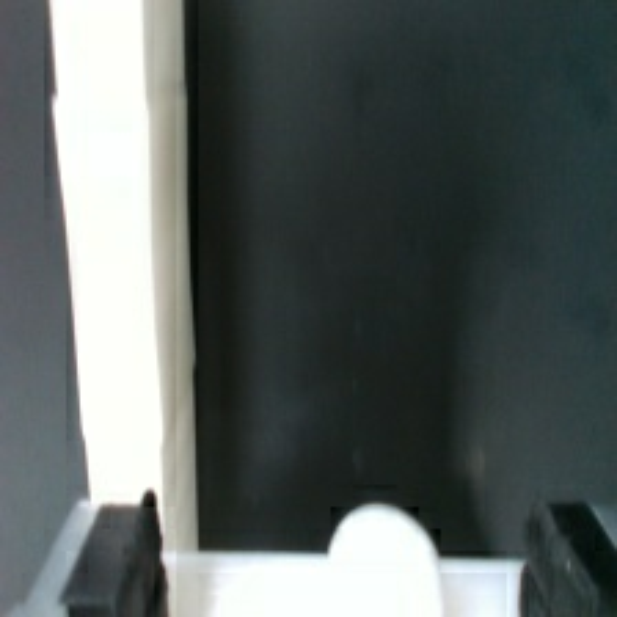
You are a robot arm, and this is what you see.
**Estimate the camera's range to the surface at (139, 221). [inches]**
The surface at (139, 221) sits about 4.1 inches away.

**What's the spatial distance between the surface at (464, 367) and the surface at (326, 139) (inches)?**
Close to 2.4 inches.

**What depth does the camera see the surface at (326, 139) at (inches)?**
About 5.1 inches from the camera.

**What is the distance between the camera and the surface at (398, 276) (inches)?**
5.4 inches.

